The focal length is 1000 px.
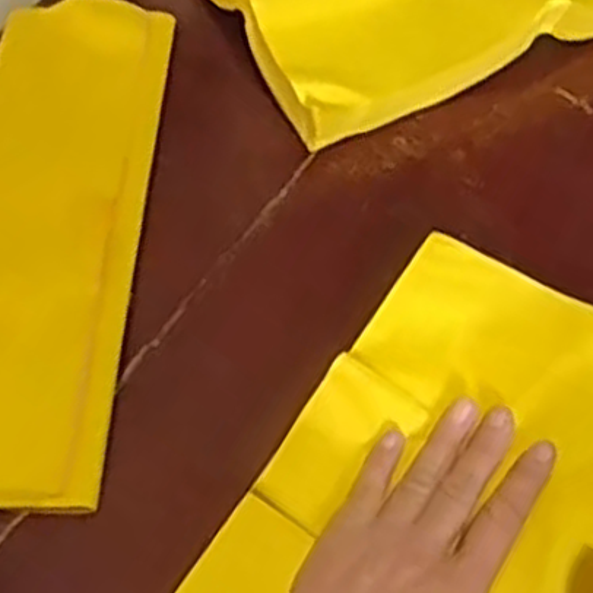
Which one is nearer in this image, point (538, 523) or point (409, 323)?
point (538, 523)

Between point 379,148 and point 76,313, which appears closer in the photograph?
point 76,313

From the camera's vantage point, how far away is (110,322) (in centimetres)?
55.4

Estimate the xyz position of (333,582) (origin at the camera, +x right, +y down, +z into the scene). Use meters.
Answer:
(0.016, 0.124, 0.431)

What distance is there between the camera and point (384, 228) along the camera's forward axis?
24.00 inches

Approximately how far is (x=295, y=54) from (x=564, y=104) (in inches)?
7.10

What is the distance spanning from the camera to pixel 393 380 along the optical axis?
51.3 cm

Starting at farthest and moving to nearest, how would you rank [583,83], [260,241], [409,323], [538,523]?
[583,83], [260,241], [409,323], [538,523]

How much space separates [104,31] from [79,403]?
0.916 ft

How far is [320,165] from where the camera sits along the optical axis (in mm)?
632

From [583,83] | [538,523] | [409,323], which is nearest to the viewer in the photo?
[538,523]

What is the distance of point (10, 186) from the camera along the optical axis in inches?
23.70

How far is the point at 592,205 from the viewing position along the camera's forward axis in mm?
608

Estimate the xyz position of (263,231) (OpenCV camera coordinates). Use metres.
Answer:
(-0.019, -0.039, 0.605)

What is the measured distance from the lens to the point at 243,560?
465 mm

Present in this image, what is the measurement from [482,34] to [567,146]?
0.304 feet

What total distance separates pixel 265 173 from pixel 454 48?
0.488 ft

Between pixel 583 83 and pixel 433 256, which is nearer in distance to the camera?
pixel 433 256

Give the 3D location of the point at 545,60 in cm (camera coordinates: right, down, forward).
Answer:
(17.0, -16.1, 67.7)

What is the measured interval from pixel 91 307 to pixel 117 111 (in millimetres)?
145

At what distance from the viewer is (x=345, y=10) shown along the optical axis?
658 mm

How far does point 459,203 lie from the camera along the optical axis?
2.024ft

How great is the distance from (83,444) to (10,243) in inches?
5.37
